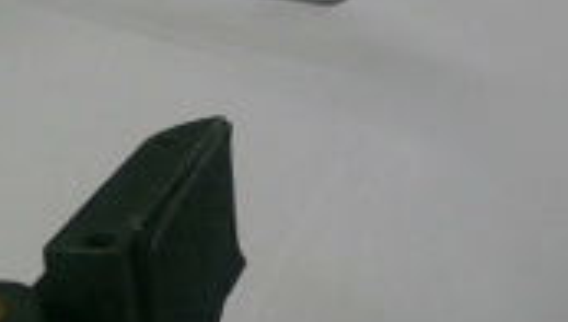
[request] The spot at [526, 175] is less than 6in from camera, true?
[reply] no
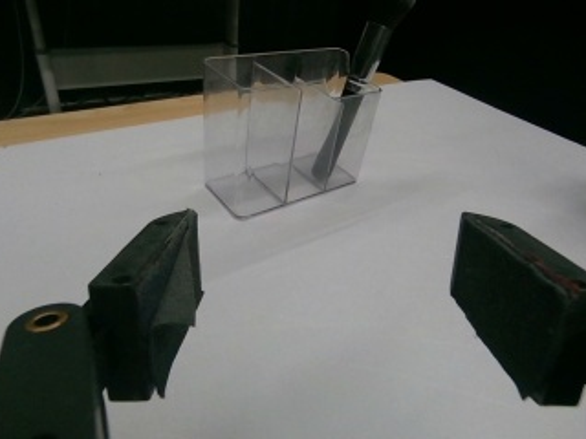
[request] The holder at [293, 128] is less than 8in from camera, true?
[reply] no
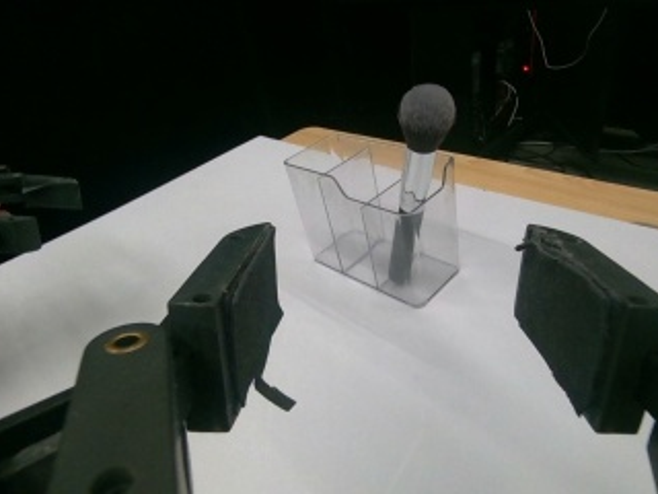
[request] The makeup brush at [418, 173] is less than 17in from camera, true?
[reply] yes
